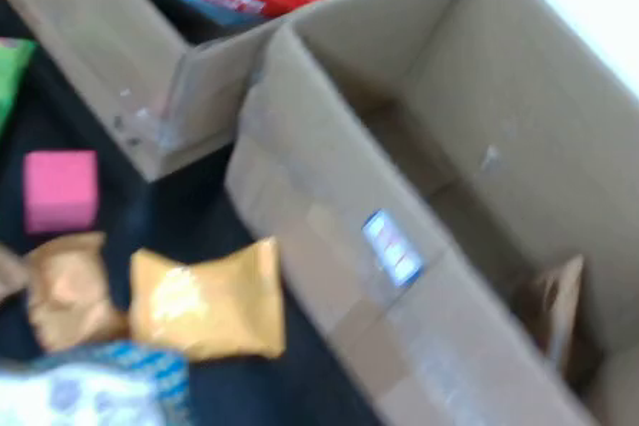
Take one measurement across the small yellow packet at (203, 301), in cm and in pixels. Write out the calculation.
True span ~ 9.1 cm
Edges: (132, 305), (281, 297)
Span in the image = sqrt((281 - 132)**2 + (305 - 297)**2) = 149 px
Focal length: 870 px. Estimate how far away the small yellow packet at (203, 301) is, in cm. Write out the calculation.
Distance from the camera = focal length * true span / span in the image = 870 * 9.1 / 149 = 53.1 cm
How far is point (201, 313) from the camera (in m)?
0.525
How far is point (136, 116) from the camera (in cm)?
53.7
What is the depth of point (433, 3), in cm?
57.4
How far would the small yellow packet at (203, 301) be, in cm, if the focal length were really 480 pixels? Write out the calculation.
Distance from the camera = focal length * true span / span in the image = 480 * 9.1 / 149 = 29.3 cm
